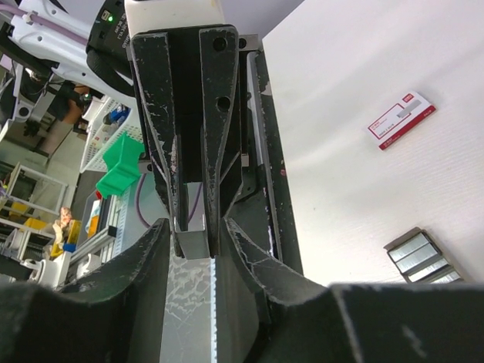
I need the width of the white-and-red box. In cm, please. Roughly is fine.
I'd estimate 3 cm.
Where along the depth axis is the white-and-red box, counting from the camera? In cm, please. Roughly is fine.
Close to 38 cm.
